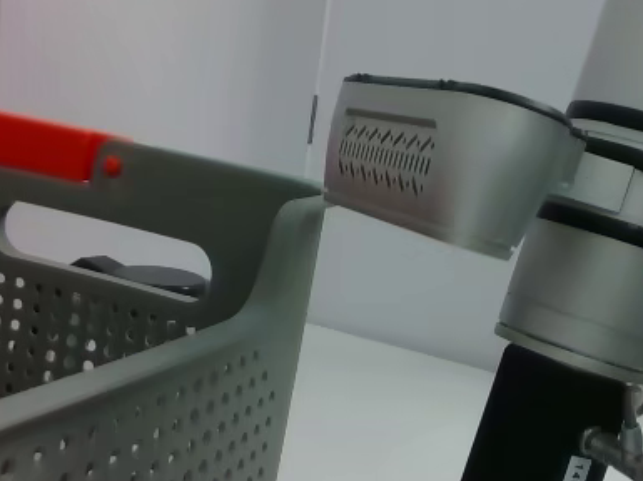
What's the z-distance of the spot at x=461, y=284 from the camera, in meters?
0.904 meters.
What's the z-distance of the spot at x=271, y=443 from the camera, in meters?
0.384 meters.
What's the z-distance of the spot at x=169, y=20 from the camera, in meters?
0.706 meters.
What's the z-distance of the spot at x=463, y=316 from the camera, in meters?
0.907 meters.
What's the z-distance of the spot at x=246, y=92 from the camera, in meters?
0.814 meters.
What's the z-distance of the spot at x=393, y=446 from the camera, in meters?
0.670 meters.
